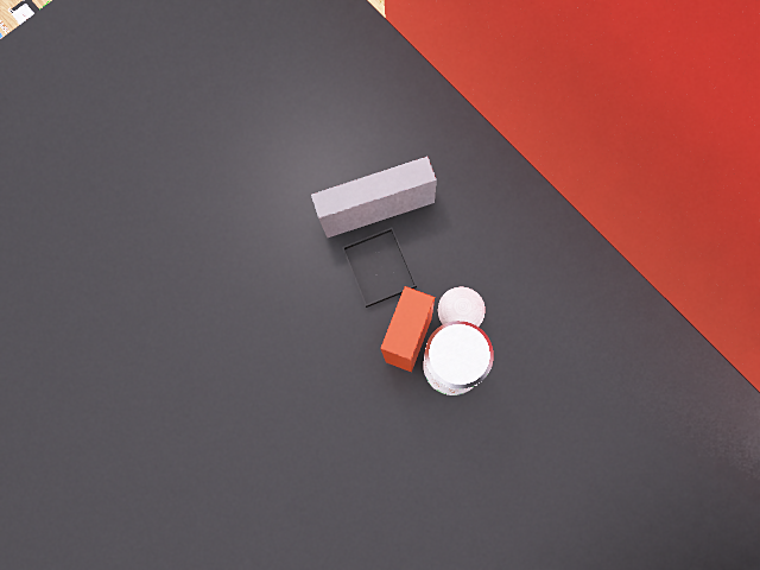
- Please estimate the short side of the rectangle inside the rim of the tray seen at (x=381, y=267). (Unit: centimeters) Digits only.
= 6
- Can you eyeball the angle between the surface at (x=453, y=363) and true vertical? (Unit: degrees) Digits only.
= 90
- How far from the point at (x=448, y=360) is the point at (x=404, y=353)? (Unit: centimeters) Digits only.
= 4
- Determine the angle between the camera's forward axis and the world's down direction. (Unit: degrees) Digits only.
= 13
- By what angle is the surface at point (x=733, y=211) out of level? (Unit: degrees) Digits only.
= 90
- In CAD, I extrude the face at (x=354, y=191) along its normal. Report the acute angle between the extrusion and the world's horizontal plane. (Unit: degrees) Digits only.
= 90
